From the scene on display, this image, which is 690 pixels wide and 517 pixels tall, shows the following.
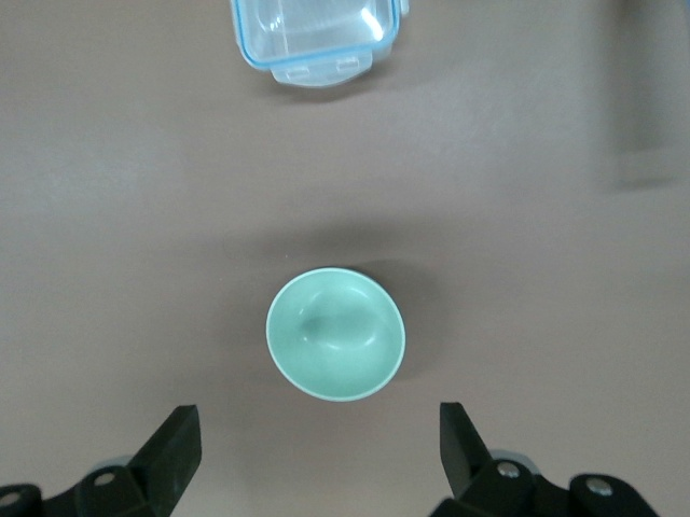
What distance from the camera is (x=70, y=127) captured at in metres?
0.446

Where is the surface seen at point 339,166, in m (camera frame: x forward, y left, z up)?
(0.411, 0.008, 0.092)

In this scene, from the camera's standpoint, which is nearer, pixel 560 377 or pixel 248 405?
pixel 560 377

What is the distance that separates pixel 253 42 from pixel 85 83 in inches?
8.67

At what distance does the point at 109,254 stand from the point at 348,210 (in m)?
0.281

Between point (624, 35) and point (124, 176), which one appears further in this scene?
point (124, 176)

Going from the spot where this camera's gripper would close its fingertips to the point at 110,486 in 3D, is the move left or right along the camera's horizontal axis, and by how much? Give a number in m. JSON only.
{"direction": "left", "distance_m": 0.047}

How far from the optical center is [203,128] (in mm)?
423

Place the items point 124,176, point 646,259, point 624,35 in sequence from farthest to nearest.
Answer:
point 124,176, point 646,259, point 624,35

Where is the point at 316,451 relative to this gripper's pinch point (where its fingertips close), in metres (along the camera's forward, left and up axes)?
(0.321, 0.026, -0.164)

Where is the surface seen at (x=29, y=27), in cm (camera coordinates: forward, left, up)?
(42.8, 32.9, 24.1)

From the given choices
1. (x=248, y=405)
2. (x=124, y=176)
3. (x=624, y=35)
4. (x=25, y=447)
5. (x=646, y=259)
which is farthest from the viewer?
(x=25, y=447)

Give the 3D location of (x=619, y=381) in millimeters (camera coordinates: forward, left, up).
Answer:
(412, -271, -121)

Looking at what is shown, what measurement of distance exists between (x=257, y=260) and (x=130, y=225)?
149mm

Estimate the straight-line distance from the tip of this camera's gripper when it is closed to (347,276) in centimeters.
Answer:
25.3

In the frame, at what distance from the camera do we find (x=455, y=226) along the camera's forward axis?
0.405 metres

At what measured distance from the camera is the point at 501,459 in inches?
4.34

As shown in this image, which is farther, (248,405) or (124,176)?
(248,405)

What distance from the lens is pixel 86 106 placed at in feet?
1.436

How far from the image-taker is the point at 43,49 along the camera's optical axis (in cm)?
43.1

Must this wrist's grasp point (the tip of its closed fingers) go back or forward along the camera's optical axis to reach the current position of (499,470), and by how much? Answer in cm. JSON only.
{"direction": "back", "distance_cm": 6.0}

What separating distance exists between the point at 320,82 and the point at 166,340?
1.105ft

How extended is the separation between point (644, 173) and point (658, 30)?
117 mm

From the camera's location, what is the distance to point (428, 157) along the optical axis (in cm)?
39.6

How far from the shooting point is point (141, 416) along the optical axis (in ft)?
1.686

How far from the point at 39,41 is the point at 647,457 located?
2.495ft

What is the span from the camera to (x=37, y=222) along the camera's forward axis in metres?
0.478
